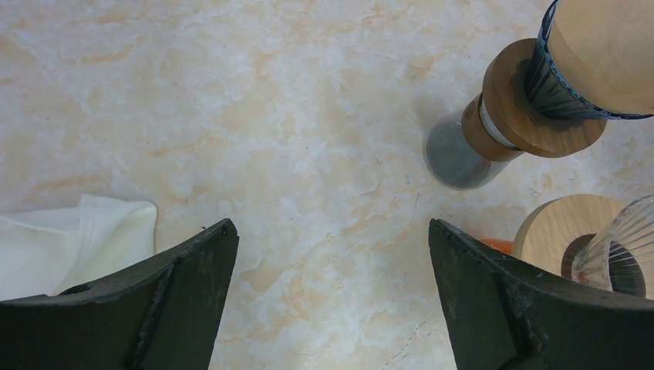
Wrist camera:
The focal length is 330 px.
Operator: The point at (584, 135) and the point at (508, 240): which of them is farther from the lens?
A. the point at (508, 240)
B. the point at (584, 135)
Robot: A. the point at (508, 240)
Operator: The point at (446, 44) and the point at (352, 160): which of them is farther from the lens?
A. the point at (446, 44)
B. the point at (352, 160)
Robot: A. the point at (446, 44)
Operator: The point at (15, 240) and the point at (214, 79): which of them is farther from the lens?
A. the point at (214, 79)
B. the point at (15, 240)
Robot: A. the point at (214, 79)
